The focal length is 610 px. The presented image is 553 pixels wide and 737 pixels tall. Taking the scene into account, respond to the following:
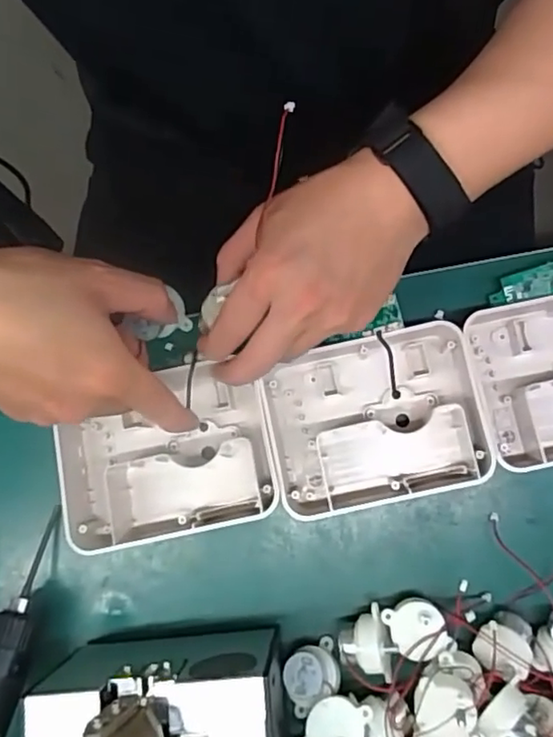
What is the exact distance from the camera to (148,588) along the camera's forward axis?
40.9cm

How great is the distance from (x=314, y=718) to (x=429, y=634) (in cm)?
8.0

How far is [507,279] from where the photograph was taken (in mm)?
393

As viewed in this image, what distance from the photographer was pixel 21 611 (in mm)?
387

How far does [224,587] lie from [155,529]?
58 mm

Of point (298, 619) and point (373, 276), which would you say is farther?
point (298, 619)

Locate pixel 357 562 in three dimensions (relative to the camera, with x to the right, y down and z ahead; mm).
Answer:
(53, 125, 404)

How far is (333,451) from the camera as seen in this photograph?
0.399 m

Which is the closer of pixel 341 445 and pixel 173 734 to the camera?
pixel 173 734

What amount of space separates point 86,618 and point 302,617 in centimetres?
13.9

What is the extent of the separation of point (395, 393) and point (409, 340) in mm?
36

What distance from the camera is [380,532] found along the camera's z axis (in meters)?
0.403

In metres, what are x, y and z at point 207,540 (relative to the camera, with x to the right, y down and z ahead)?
(-0.044, 0.111, 0.410)

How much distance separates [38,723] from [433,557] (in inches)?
9.39

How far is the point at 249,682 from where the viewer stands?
321mm

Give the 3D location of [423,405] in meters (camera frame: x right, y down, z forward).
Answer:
(0.097, 0.024, 0.400)

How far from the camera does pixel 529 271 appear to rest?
384 millimetres

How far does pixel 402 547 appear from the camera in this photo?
40.3cm

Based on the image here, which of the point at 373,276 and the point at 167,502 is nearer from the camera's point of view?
the point at 373,276

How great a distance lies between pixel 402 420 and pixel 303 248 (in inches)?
5.86

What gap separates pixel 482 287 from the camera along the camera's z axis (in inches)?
15.77
